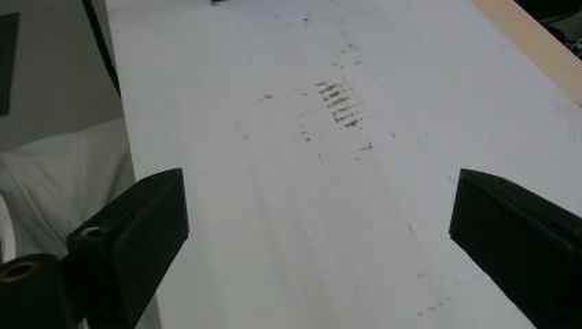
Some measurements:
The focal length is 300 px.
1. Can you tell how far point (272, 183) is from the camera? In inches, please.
around 12.0 inches
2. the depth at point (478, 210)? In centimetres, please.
around 8.4 centimetres
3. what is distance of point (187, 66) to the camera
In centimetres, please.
around 37.5 centimetres
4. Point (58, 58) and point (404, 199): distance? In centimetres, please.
around 151.7 centimetres
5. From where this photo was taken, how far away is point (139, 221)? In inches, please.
around 2.7 inches
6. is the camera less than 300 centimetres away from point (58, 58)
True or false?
true
